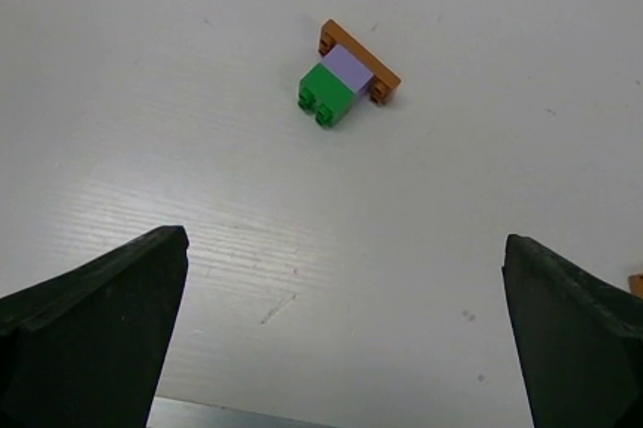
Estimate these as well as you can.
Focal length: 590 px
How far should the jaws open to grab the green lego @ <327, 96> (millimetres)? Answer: 35
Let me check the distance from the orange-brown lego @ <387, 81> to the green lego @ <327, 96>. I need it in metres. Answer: 0.041
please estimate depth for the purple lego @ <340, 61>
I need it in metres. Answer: 0.380
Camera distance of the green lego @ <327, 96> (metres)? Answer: 0.373
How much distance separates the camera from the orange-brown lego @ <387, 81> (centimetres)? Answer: 38.2
